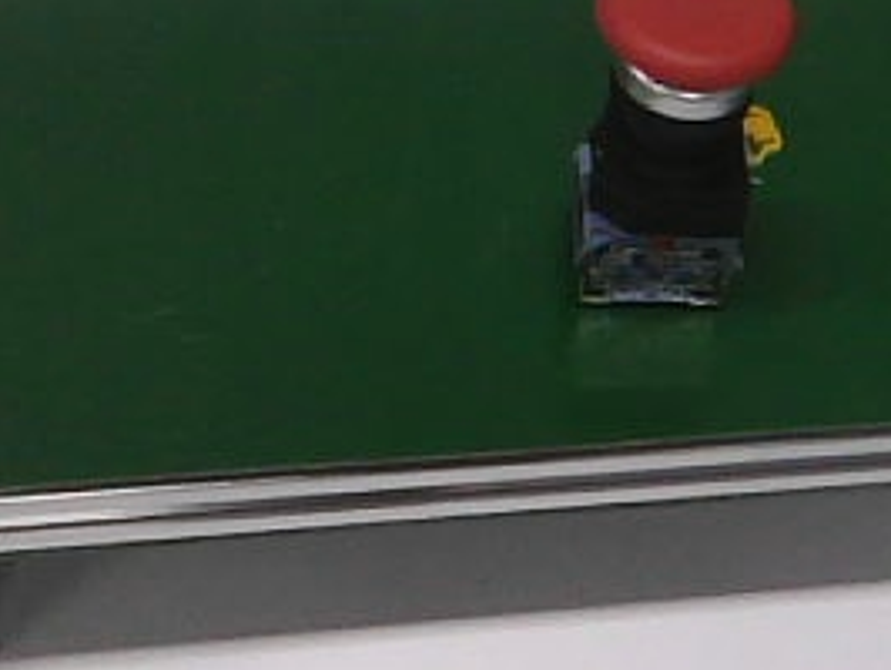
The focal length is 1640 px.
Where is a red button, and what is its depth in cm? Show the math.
Location: (698, 15)
Edges: (597, 15), (795, 15)
Span in the image = 795 − 597 = 198 px
Physical span ≈ 3.8 cm
Distance from the camera = focal length × physical span ÷ span in the image = 1640 × 3.8 ÷ 198 = 31.5 cm
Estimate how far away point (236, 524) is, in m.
0.34
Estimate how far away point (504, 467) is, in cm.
33.6
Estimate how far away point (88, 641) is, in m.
0.38
